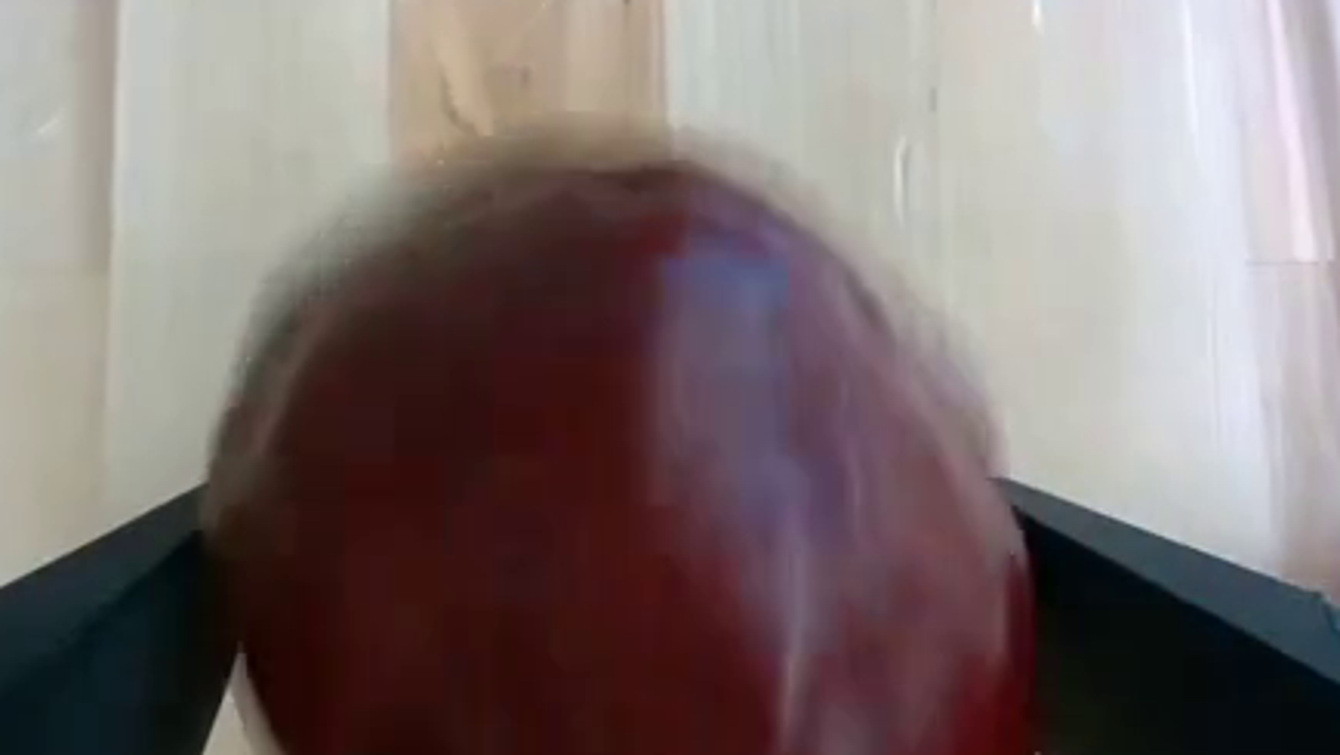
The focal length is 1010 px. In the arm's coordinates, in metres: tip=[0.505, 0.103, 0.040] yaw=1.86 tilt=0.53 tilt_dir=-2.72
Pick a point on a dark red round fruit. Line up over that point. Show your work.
Dark red round fruit: at (614, 525)
Where the gripper would land: (636, 542)
Gap right in the image ≈ -0.003 m
Gap up in the image ≈ 0.002 m
Image right, in the arm's axes = (cos(yaw), sin(yaw)) = (cos(1.86), sin(1.86)) = (-0.285, 0.958)
Image up, in the arm's axes = (-sin(yaw), cos(yaw)) = (-0.958, -0.285)
Move = gap right × image right + gap up × image up = -0.003 × (-0.285, 0.958) + 0.002 × (-0.958, -0.285) = (-0.001, -0.003) m
New position = tip + move = (0.505, 0.103) + (-0.001, -0.003) = (0.504, 0.100) m
Length of the move = √((-0.001)² + (-0.003)²) = 0.003 m
Lined up before the move (within 0.02 m)? 0.003 < 0.02, so yes
